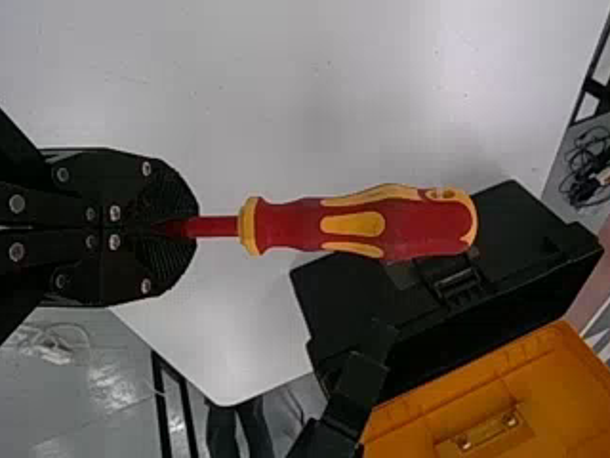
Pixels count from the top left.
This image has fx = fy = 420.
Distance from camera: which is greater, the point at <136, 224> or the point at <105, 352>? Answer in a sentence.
The point at <105, 352> is further.
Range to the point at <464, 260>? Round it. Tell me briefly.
Around 18 inches.
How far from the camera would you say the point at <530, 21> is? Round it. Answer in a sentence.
I'd say 15 inches.
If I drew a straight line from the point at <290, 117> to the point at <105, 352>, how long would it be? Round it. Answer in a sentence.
I get 67 inches.
